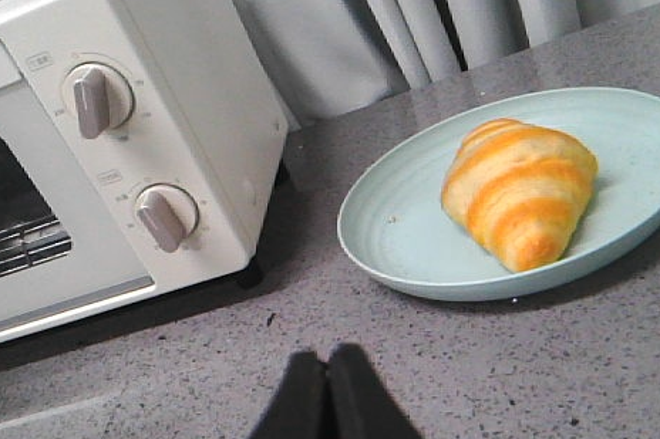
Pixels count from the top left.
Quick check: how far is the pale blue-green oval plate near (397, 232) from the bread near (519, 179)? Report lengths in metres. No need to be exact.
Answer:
approx. 0.10 m
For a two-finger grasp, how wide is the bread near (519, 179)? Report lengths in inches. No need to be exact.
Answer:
approx. 3 in
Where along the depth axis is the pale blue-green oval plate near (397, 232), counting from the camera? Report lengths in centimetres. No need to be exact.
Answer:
approx. 43 cm
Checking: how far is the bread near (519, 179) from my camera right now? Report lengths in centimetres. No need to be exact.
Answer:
approx. 35 cm
